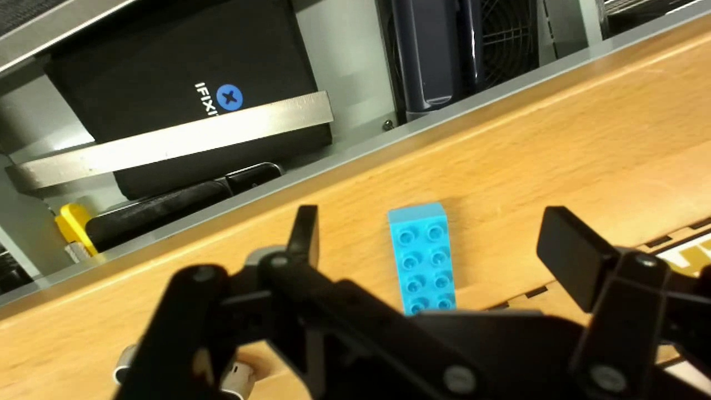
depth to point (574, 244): 137 mm
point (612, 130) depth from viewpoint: 239 mm
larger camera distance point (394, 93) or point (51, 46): point (394, 93)
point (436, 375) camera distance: 68 mm
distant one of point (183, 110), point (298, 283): point (183, 110)
